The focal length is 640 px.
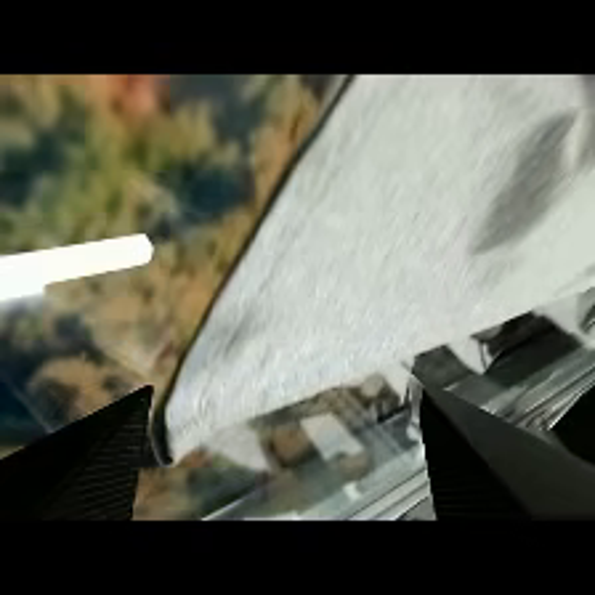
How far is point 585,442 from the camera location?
0.77 metres

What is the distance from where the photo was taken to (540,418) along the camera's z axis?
668mm
